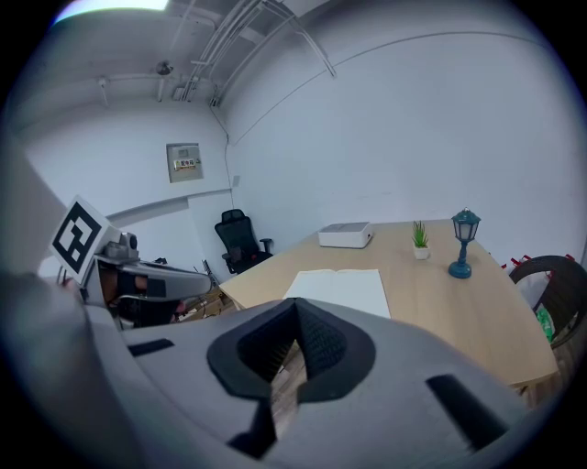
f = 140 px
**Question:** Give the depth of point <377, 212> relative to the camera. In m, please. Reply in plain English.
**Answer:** 0.94 meters or so.

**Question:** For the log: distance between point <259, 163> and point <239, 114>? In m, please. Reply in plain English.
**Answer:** roughly 0.91 meters

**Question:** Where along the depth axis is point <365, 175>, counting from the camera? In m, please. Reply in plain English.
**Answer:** It's 0.92 meters away.

